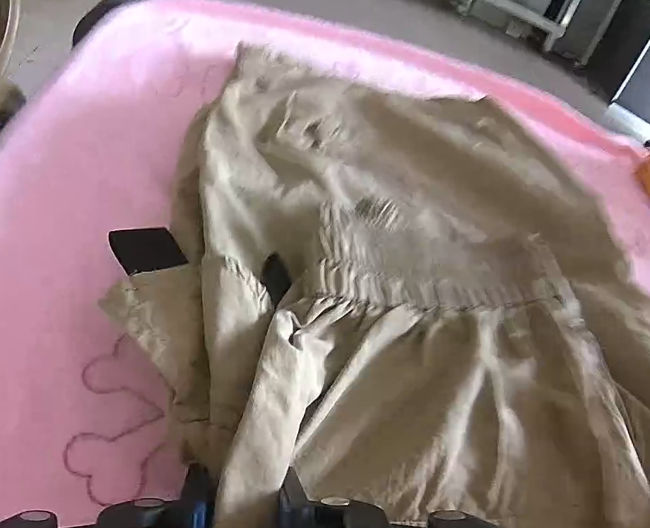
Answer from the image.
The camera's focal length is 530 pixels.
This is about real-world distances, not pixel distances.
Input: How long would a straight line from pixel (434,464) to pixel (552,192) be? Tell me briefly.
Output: ~20.8 cm
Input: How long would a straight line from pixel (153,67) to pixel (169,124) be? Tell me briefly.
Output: ~8.2 cm
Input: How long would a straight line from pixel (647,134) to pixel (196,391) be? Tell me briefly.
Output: ~249.1 cm
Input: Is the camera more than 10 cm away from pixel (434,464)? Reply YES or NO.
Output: YES
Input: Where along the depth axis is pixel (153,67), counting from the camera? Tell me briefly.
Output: I'd say 36.3 cm.
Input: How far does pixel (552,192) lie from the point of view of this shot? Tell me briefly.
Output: It's about 30.4 cm away.
